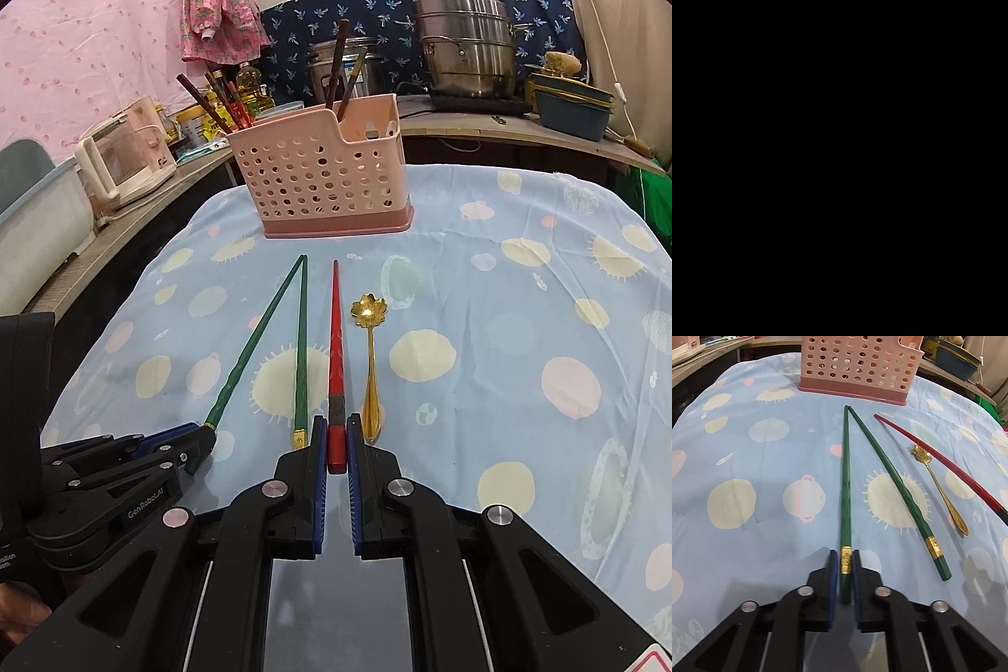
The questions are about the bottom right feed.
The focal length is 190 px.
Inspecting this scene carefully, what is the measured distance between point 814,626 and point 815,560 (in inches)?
2.39

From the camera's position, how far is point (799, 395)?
24.7 cm

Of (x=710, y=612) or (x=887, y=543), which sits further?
(x=887, y=543)

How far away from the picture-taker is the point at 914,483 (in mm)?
177

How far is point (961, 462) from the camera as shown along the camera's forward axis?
0.214 meters

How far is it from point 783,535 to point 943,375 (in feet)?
2.587

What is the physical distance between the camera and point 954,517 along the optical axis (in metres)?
0.161

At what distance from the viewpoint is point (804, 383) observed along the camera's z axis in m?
0.256

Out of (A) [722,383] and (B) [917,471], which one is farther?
(A) [722,383]

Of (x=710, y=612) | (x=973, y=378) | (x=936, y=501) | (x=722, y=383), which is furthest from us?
(x=973, y=378)

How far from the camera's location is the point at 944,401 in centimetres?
32.5

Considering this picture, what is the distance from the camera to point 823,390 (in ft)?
0.851

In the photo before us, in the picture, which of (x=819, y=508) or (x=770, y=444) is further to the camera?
(x=770, y=444)

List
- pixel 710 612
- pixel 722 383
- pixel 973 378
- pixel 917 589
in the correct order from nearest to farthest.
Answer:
1. pixel 710 612
2. pixel 917 589
3. pixel 722 383
4. pixel 973 378

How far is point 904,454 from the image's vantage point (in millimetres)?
200

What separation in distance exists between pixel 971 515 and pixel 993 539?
0.040 m

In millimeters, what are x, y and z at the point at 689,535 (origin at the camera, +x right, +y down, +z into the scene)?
(-125, 25, 115)

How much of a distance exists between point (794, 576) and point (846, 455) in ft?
0.406

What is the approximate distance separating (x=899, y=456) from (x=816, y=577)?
160 mm

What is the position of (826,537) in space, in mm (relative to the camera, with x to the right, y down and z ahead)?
(-10, 24, 136)

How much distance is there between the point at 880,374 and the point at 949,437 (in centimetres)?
14.6

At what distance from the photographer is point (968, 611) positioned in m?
0.112

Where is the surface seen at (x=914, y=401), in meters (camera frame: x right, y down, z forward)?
(0.140, -0.196, 0.296)
